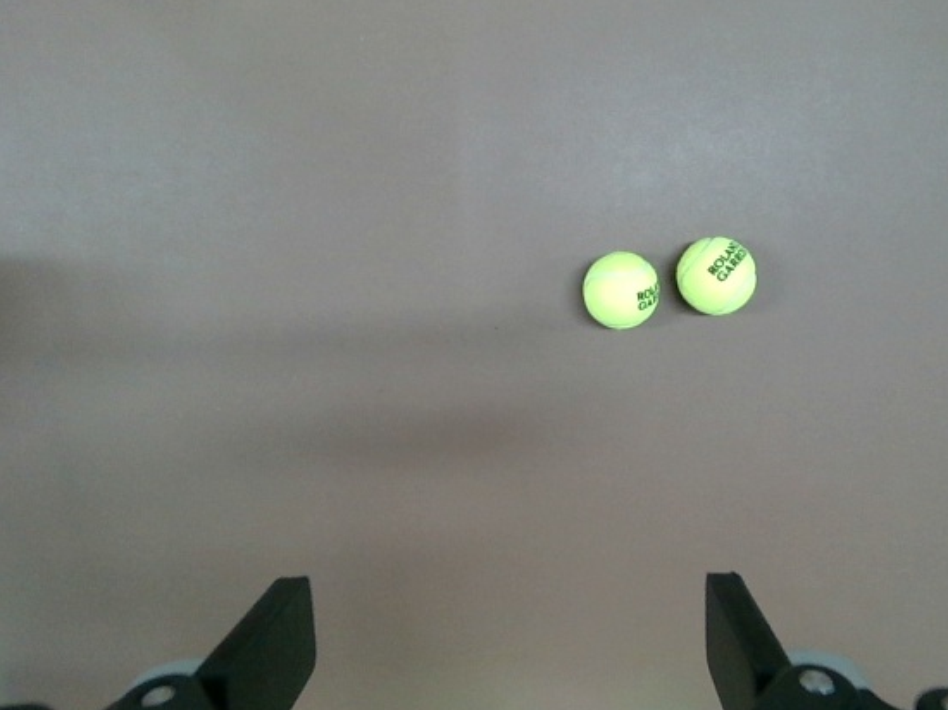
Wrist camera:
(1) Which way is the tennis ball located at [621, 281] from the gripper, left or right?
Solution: right
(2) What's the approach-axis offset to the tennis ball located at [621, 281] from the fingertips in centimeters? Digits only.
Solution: 41.7
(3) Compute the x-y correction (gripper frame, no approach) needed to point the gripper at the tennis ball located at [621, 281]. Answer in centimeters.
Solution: right by 7.2; up by 6.5
